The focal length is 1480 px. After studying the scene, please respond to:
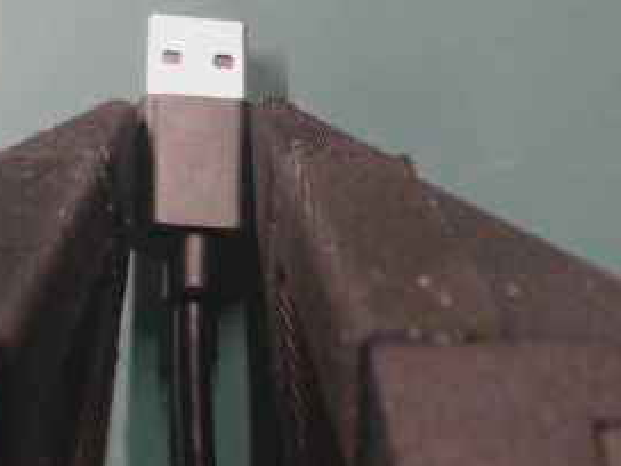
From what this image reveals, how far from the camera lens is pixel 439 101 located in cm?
16.7

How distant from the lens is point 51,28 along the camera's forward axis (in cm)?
16.0

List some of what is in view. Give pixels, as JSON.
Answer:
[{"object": "USB cable", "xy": [192, 426]}]

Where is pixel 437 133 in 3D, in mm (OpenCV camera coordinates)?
(14, -11, 166)

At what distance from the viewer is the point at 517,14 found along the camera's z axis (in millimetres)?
169

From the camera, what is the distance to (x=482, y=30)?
169mm

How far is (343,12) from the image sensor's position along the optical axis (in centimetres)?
16.8

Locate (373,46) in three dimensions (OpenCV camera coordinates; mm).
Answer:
(7, -21, 167)

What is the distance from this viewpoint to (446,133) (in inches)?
6.55

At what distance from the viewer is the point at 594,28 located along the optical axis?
16.8 cm

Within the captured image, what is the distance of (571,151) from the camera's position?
0.540 feet
